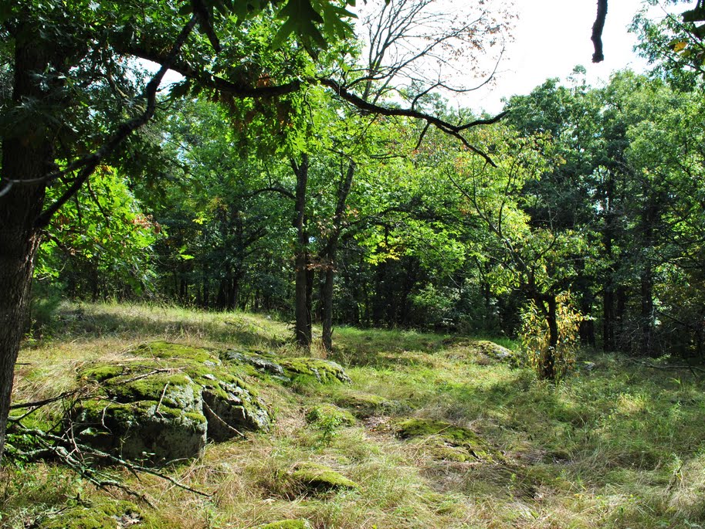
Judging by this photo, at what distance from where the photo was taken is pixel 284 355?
8.80 metres

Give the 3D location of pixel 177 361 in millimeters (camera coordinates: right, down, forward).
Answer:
(-1969, 1086, 5311)

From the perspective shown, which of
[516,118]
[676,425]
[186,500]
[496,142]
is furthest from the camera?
[516,118]

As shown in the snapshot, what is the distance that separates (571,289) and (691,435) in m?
17.2

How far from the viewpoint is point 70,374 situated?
4.72 m

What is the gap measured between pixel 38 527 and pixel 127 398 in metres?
1.49

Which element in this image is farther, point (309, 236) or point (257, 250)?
point (257, 250)

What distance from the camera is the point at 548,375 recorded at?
28.3 feet

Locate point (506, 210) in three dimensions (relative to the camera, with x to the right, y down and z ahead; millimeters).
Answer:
(3598, -1258, 10906)

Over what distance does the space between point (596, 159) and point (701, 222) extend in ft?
35.7

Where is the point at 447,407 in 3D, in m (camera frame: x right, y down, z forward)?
(1.32, 1.99, 6.52)

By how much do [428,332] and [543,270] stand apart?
1109 centimetres

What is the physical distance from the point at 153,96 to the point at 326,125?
4014 millimetres

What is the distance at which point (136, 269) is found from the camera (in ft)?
13.5

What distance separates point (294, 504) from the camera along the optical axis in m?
3.29

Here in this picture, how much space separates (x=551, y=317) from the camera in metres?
8.65

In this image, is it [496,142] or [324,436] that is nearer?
[324,436]

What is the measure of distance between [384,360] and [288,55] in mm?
8067

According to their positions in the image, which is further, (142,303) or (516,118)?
(516,118)

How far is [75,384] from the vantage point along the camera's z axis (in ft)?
14.5

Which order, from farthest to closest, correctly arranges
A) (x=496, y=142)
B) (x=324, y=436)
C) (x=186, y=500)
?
(x=496, y=142), (x=324, y=436), (x=186, y=500)

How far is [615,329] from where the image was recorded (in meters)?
18.6

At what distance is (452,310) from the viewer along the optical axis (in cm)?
2095
